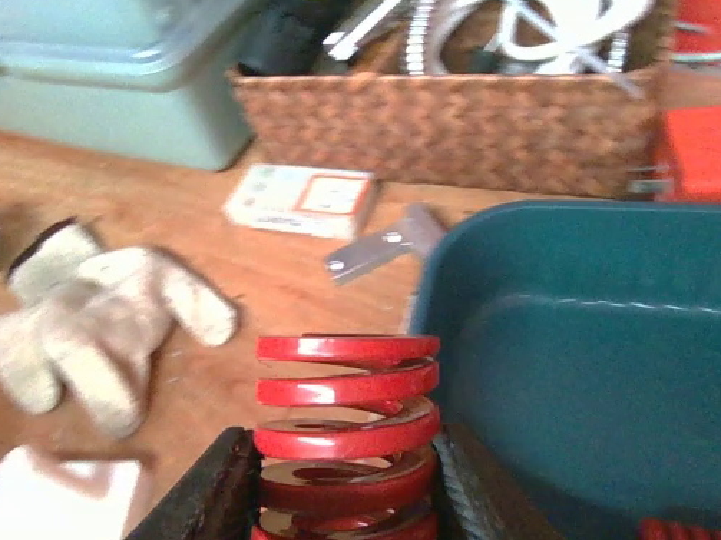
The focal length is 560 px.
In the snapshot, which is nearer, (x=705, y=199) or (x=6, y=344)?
(x=705, y=199)

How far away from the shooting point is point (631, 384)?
268mm

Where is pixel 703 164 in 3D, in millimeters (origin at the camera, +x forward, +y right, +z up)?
(269, 164, 51)

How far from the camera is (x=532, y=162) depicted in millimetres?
325

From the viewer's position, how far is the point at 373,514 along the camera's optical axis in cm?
7.5

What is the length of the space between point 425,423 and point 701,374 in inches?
9.43

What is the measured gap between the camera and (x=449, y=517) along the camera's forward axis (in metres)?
0.081

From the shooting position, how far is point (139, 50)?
1.122ft

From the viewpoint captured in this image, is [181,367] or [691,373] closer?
[691,373]

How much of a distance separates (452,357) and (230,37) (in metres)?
0.262

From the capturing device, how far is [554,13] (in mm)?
317

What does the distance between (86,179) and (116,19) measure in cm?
17.8

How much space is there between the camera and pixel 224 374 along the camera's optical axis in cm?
32.3

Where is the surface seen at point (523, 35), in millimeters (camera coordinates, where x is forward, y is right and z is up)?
(330, 97, 140)

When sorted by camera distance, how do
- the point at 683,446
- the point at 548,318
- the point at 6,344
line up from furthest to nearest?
1. the point at 6,344
2. the point at 548,318
3. the point at 683,446

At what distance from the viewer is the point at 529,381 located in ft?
0.917

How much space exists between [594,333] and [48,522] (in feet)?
0.957

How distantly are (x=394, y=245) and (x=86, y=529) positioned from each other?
22.4 centimetres

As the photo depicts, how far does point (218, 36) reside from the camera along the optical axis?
1.200 feet

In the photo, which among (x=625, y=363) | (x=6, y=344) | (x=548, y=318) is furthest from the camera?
(x=6, y=344)

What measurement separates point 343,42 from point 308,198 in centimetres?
10.1

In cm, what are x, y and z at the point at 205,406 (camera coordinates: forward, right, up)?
(31.3, -8.8, -7.7)

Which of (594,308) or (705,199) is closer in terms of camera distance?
(705,199)
